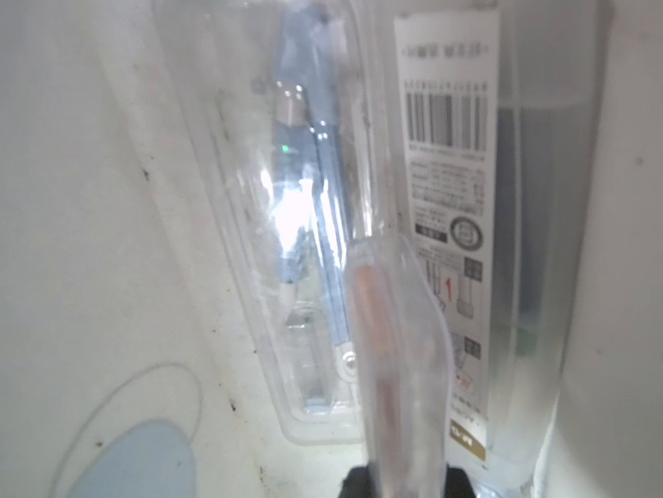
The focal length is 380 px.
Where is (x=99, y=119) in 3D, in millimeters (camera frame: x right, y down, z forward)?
(-54, -28, 108)

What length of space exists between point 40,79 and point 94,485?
0.293ft

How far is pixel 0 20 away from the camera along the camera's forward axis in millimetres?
92

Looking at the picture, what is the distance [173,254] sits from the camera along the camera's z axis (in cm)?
12.8

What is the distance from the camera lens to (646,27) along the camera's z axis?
5.7 cm

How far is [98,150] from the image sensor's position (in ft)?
0.35

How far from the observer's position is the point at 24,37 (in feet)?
0.31

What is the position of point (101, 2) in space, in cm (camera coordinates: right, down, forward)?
(-5.0, -5.1, 10.3)

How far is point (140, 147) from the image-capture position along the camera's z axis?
11.6 cm

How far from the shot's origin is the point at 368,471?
0.295 ft

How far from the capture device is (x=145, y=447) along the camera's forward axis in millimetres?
119

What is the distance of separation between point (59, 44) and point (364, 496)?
113 mm

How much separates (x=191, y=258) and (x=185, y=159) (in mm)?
28

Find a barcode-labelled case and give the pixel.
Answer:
(449,175)

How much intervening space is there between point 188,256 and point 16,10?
0.202ft

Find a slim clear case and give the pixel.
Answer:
(399,366)
